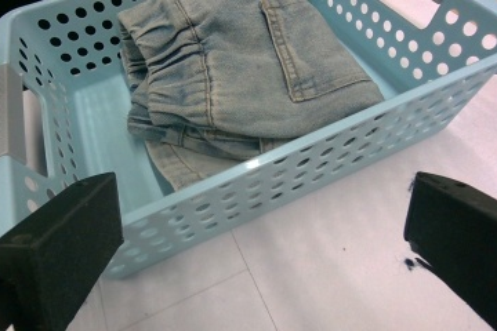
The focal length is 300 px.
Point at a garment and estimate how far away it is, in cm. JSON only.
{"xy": [246, 76], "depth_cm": 20.0}
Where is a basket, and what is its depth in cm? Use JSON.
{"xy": [431, 65], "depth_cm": 21.9}
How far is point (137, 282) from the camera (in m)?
0.188
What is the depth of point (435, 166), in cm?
21.3
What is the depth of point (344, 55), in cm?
22.3
